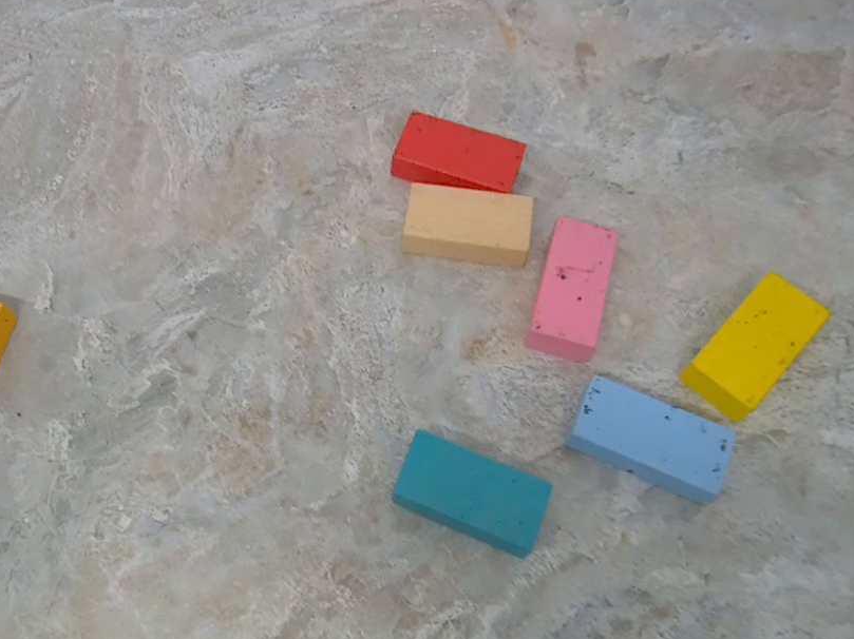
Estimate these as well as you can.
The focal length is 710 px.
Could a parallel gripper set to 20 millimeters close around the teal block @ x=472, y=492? no
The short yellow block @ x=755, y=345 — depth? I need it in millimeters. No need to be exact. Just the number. 309
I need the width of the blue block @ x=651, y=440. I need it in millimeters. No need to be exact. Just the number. 32
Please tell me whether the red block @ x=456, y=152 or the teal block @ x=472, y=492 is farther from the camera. red block
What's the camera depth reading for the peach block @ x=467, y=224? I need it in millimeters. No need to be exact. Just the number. 340
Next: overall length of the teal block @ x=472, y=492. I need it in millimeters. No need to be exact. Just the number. 60
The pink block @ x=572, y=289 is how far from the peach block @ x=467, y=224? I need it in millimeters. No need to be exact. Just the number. 58
